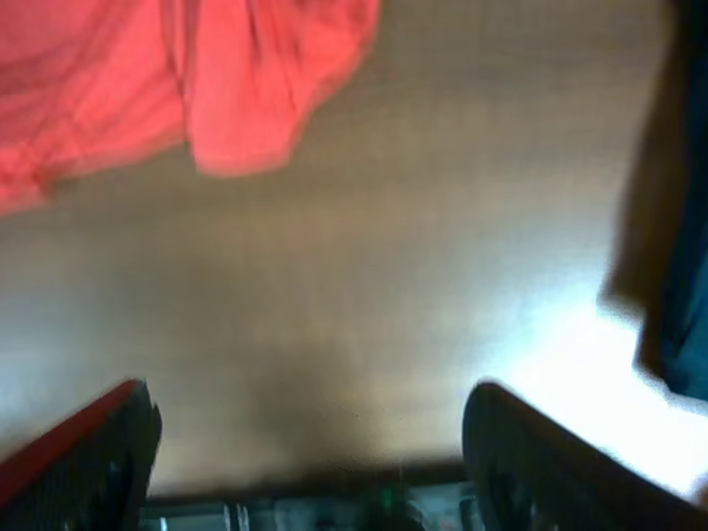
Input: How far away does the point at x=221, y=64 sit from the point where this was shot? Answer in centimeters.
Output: It's 34.4 centimeters away.
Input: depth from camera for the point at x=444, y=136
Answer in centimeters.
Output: Its depth is about 38.1 centimeters.
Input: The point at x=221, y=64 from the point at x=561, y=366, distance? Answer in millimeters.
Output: It comes to 363 millimeters.
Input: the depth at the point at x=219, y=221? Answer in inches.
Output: I'd estimate 15.5 inches.
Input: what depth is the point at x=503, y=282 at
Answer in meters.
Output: 0.402 meters from the camera.
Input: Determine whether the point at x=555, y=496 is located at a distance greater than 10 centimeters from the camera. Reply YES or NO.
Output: NO
